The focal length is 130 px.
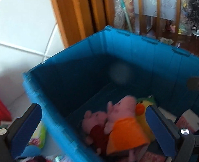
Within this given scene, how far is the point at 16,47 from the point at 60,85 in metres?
0.37

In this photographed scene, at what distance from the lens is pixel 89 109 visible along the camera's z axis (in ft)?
1.85

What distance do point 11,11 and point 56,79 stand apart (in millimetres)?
449

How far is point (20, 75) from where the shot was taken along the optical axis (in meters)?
0.65

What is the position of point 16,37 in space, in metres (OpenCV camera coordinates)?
(-0.447, -0.223, 0.541)

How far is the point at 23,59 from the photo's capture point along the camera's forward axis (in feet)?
2.06

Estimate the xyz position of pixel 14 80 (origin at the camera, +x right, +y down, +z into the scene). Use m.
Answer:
(-0.512, 0.010, 0.632)

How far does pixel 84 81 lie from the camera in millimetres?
555

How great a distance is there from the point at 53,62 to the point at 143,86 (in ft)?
1.26

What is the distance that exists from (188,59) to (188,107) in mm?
191

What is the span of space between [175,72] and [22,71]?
2.552 feet

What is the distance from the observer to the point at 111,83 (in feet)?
2.20

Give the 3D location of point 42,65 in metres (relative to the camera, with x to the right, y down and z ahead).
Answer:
(-0.193, -0.051, 0.396)

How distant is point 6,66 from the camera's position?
562 millimetres

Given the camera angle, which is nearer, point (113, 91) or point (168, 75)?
point (168, 75)

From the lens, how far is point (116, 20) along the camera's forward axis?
0.91 metres

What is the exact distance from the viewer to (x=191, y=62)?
0.31 m

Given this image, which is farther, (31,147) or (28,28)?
(28,28)

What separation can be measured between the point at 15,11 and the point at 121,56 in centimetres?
59.3

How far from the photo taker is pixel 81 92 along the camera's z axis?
1.851 ft

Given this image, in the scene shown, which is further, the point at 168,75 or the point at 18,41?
the point at 18,41
